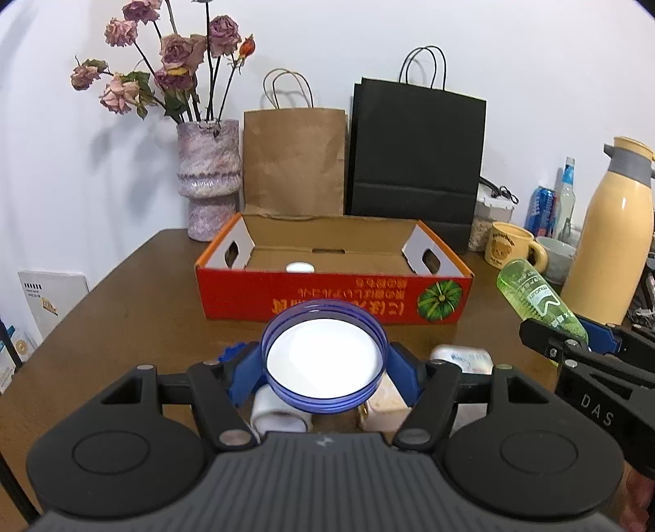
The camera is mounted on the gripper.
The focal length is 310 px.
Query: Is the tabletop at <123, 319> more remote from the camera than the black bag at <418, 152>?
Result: nope
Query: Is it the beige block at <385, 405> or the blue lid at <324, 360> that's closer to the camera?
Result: the blue lid
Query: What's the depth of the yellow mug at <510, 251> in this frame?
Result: about 0.518 metres
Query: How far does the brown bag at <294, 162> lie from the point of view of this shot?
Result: about 0.566 metres
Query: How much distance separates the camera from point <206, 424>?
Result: about 0.063 metres
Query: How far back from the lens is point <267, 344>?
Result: about 0.154 metres
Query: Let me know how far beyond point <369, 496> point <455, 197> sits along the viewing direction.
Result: about 0.508 metres
